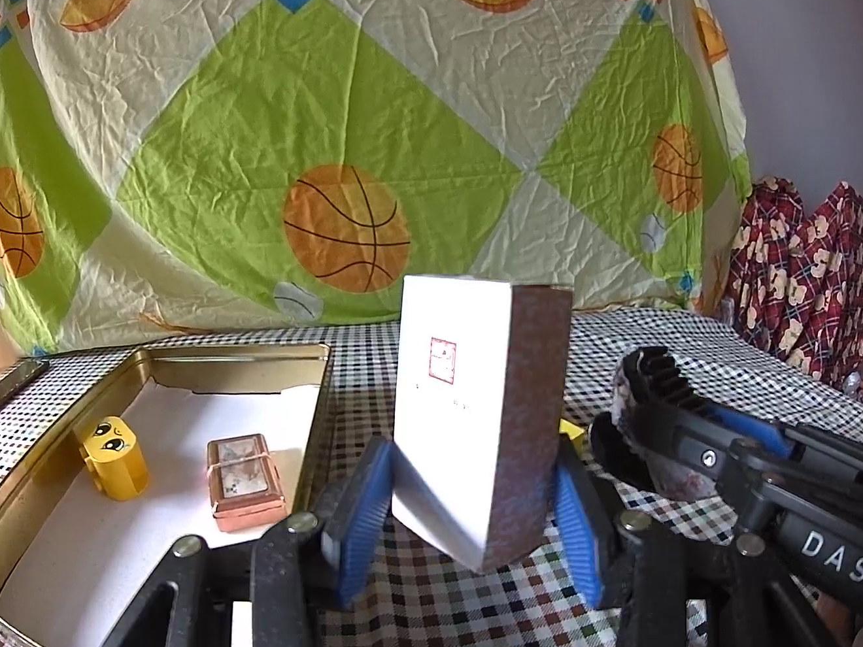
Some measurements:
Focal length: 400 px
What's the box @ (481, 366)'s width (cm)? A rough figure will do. 4 centimetres
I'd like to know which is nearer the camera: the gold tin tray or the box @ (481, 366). the box
